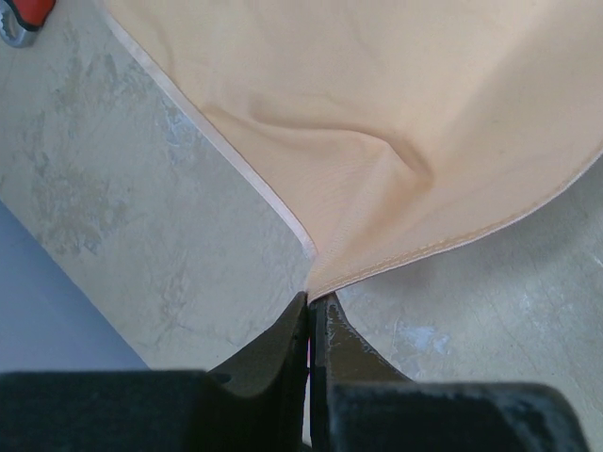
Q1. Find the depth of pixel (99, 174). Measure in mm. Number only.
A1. 338

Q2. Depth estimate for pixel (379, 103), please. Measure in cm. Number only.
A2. 21

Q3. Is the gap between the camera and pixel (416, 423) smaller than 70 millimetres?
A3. yes

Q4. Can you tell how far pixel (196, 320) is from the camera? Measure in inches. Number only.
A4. 13

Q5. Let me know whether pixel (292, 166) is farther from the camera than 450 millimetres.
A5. no

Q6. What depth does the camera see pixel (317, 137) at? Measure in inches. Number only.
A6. 9

